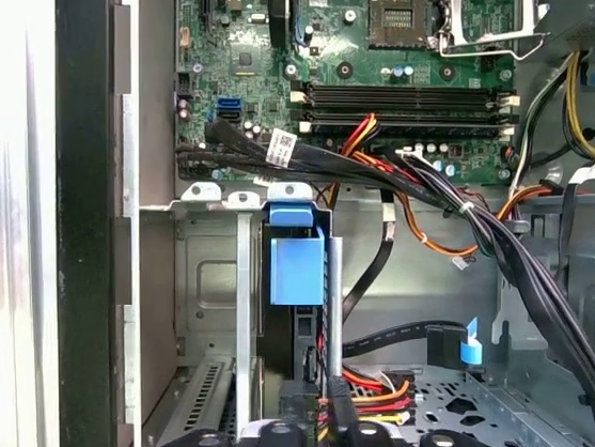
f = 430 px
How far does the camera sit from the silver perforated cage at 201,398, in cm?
24.6 cm
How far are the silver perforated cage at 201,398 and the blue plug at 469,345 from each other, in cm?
16.6 cm
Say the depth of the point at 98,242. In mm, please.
145 mm
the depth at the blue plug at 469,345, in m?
0.143 m
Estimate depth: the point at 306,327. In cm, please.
17.2 cm
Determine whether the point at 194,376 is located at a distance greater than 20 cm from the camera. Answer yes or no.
yes
